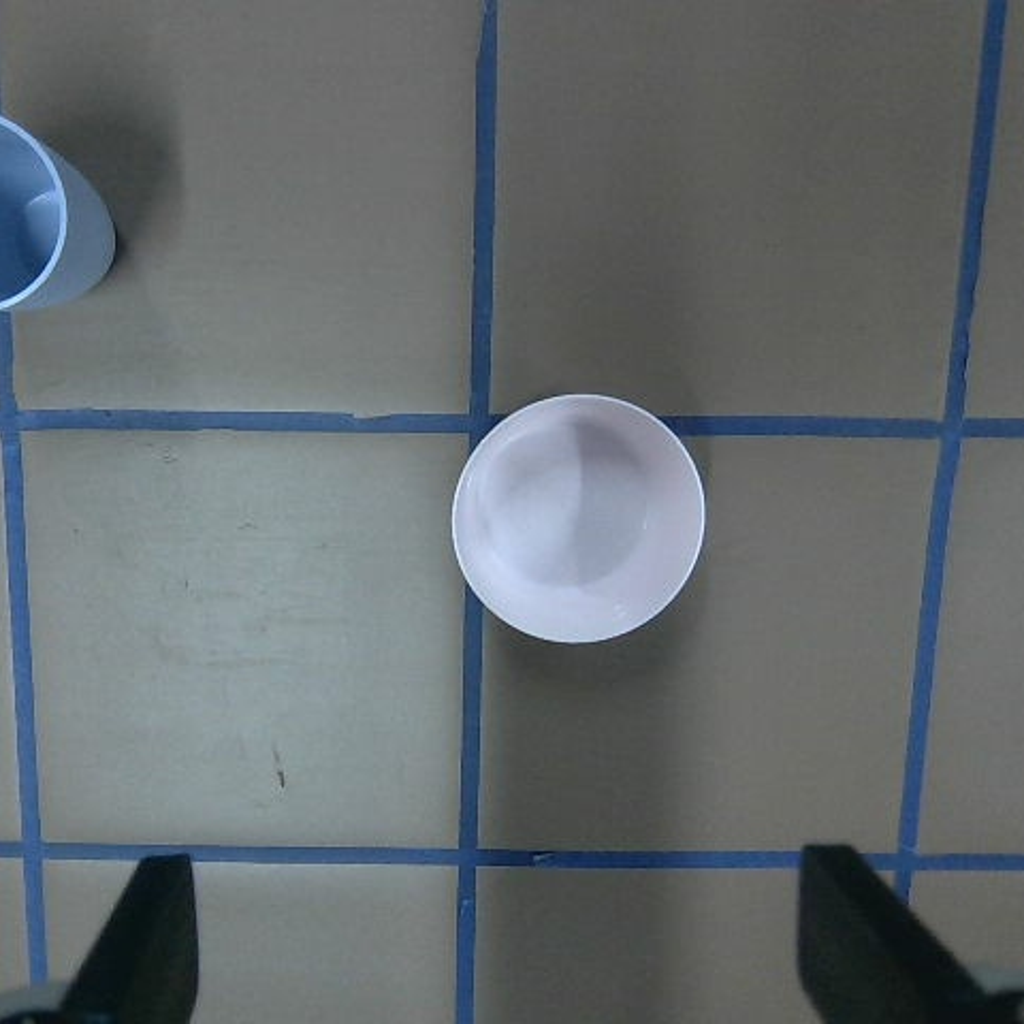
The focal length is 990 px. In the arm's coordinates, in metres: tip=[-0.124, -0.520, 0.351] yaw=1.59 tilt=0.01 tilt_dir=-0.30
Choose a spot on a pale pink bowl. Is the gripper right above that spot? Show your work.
Pale pink bowl: pixel (579, 519)
Going straight down, the gripper lands at: (443, 546)
Error right in the image ≈ 0.069 m
Error up in the image ≈ 0.014 m
Image right, in the arm's axes = (cos(yaw), sin(yaw)) = (cos(1.59), sin(1.59)) = (-0.019, 1.000)
Image up, in the arm's axes = (-sin(yaw), cos(yaw)) = (-1.000, -0.019)
Move = error right × image right + error up × image up = 0.069 × (-0.019, 1.000) + 0.014 × (-1.000, -0.019) = (-0.015, 0.069) m
Goal = tip + move = (-0.124, -0.520) + (-0.015, 0.069) = (-0.139, -0.451) m
Length of the move = √((-0.015)² + 0.069²) = 0.071 m
Lined up (within 0.02 m)? 0.071 ≥ 0.02, so no
